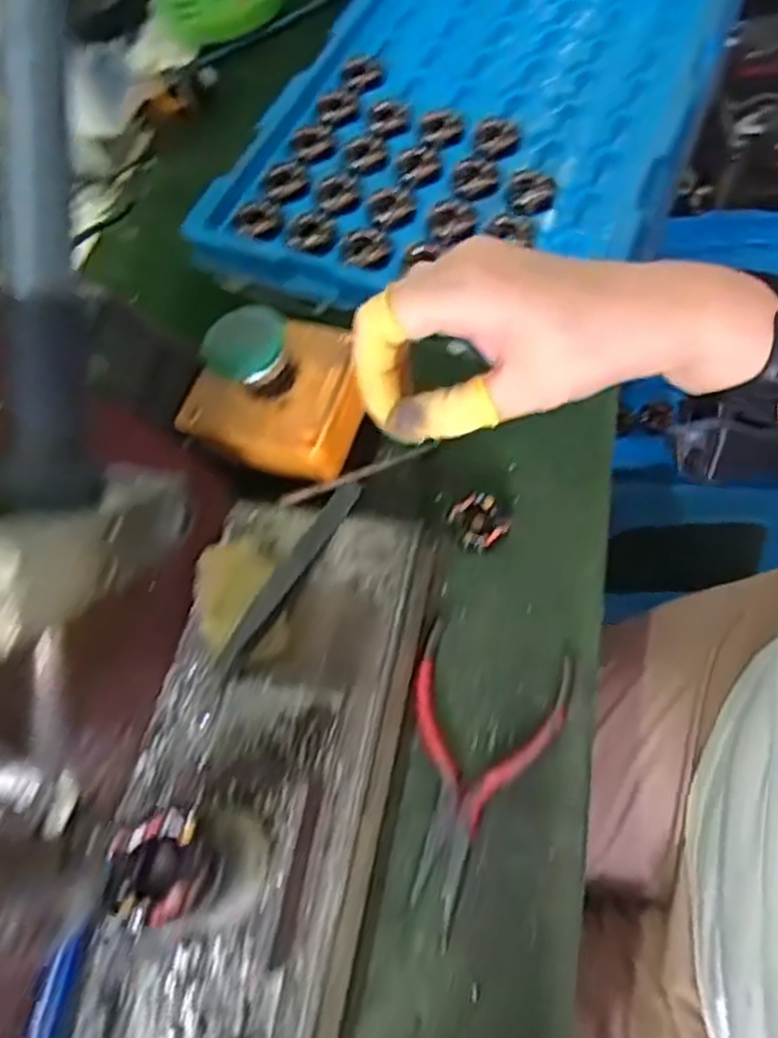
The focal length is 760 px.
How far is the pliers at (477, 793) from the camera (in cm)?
33.6
